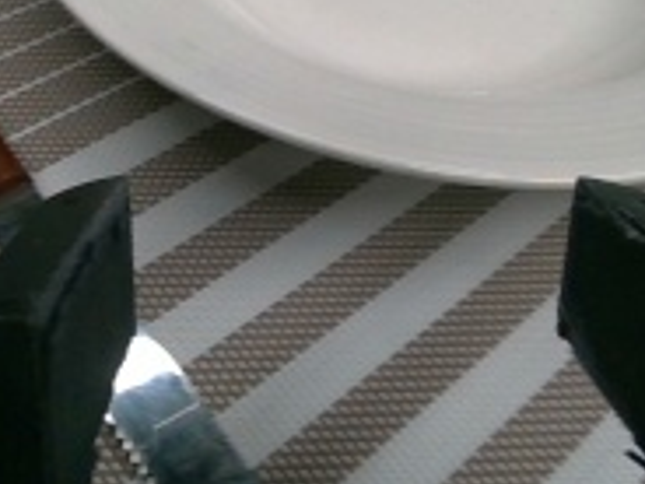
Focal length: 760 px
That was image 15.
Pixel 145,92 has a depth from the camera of 17.9 cm.
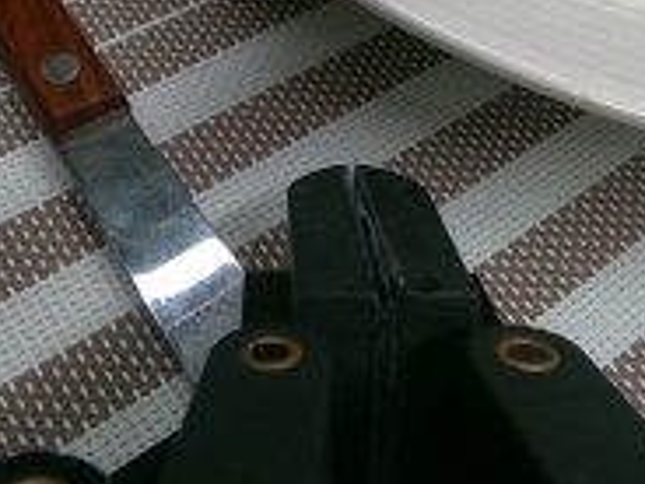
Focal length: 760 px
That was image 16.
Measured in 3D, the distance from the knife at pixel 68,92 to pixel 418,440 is 7.4 cm.
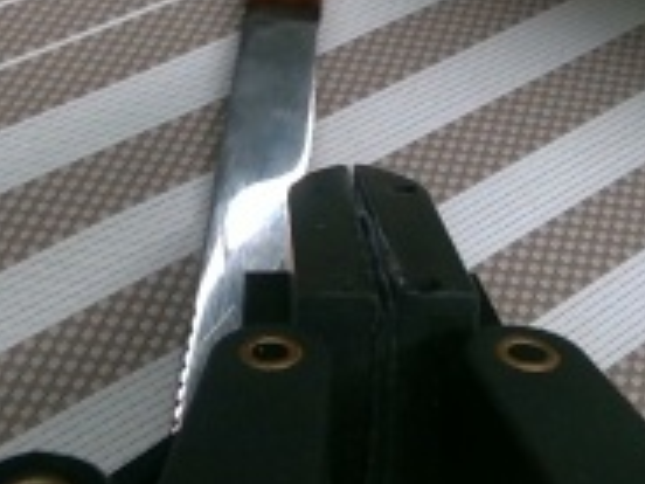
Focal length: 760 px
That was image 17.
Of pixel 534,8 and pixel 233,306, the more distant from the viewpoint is pixel 534,8.
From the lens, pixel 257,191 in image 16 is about 12.0 cm away.
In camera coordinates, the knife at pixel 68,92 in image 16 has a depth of 11.4 cm.
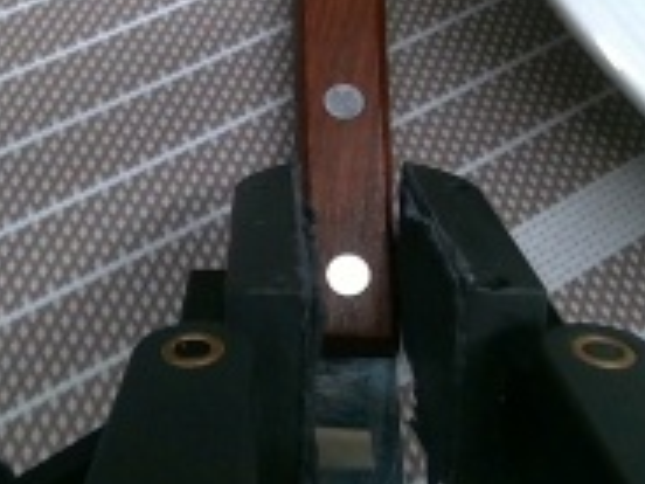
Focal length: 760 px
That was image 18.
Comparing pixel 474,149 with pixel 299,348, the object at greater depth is pixel 474,149.
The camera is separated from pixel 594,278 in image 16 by 12.1 cm.
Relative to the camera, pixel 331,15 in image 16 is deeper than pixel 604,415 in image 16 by 7.4 cm.
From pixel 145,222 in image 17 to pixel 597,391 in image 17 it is 7.0 cm.
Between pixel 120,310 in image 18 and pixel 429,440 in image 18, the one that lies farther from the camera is pixel 120,310 in image 18.
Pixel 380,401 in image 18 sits 9.0 cm from the camera.
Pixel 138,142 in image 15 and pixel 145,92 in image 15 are 1.5 cm apart.
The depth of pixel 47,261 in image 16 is 10.9 cm.
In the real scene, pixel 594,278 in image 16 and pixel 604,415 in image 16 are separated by 6.0 cm, point to point.
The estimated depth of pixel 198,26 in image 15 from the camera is 14.9 cm.
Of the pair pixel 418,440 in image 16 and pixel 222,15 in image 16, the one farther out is pixel 222,15 in image 16.
